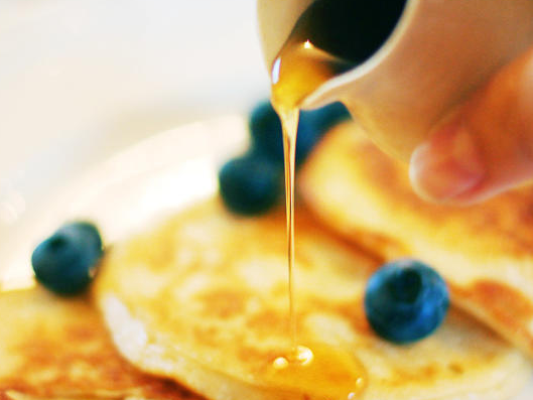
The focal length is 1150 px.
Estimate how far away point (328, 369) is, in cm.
20.4
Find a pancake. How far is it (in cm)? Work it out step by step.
Position in the image: (244, 326)
Endpoints: (102, 269), (513, 393)
Size in the image = sqrt((513 - 102)**2 + (393 - 269)**2) = 429 px
Real size ~ 8.0 cm
Depth = focal length * real size / size in the image = 1150 * 8.0 / 429 = 21.4 cm
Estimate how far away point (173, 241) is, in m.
0.234
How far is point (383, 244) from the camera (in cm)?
22.5
